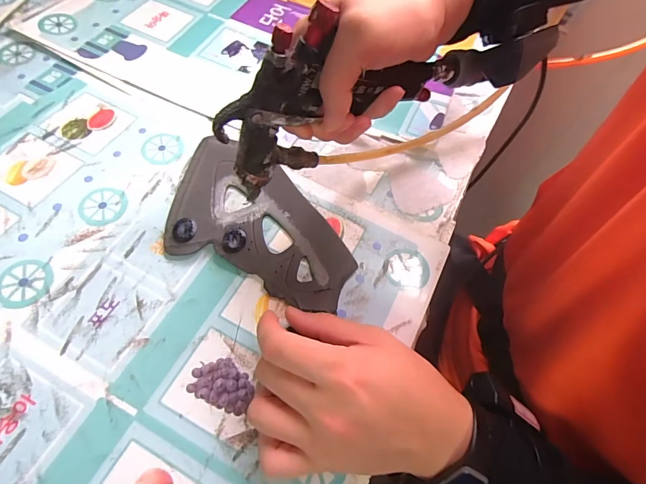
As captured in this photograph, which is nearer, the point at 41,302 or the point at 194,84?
the point at 41,302

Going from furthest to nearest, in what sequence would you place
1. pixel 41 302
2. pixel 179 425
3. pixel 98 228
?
pixel 98 228, pixel 41 302, pixel 179 425

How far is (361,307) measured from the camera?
306 millimetres

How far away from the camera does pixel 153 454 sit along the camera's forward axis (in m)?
0.246

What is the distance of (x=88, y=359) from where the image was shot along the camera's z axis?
271 mm

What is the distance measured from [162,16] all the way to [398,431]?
0.522 m

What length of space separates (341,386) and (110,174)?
11.36 inches

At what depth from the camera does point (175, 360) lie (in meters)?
0.276

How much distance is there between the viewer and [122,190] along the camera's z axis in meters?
0.340

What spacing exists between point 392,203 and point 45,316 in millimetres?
301

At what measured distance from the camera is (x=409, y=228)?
34.8 cm

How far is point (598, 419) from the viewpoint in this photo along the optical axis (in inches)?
11.03

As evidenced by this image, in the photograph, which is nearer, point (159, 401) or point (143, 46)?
point (159, 401)

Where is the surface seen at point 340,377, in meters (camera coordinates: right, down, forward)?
(0.010, 0.077, 0.212)

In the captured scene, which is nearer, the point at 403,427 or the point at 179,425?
the point at 403,427

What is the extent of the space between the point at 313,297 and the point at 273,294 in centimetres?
3.3

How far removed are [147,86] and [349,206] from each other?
0.859 ft

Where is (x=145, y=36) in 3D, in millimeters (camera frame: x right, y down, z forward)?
(-211, -244, 445)

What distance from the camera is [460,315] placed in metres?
0.450

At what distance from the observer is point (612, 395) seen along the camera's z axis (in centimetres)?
26.0

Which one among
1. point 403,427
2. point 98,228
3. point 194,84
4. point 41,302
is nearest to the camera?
point 403,427

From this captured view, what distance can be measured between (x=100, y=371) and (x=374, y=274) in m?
0.221

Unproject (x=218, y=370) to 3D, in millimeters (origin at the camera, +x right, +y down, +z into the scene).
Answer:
(-77, 95, 275)
